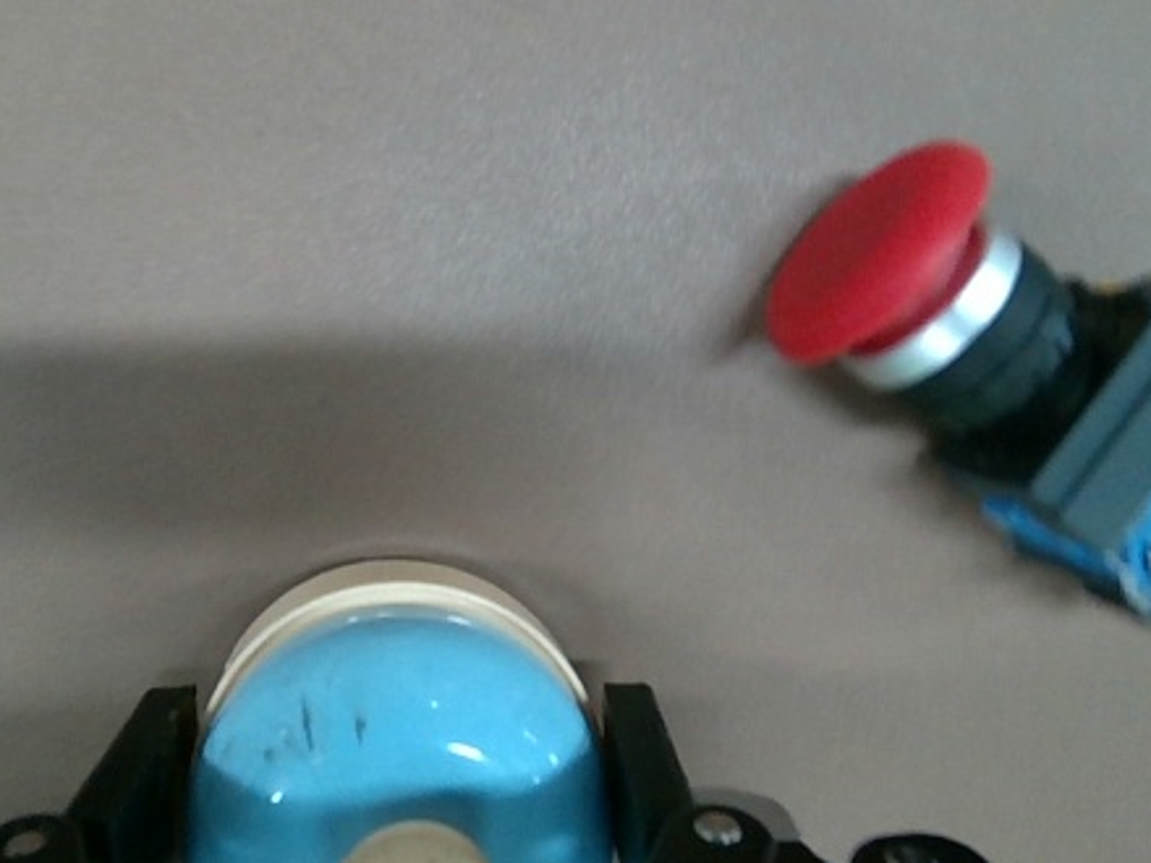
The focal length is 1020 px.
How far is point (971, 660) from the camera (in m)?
0.168
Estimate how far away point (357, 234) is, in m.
0.160
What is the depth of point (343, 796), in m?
0.123
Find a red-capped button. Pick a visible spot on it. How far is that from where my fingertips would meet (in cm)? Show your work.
Where the fingertips would meet: pixel (396, 728), depth ≈ 16.4 cm
Red-capped button: pixel (890, 252), depth ≈ 13.5 cm
Forward = object depth - fingertip depth = 13.5 - 16.4 = -2.9 cm
Right of the fingertips ≈ 6.8 cm
Down from the fingertips ≈ -7.4 cm
Total distance = sqrt(forward^2 + right^2 + down^2) = sqrt((-2.9)^2 + 6.8^2 + (-7.4)^2) = 10.5 cm
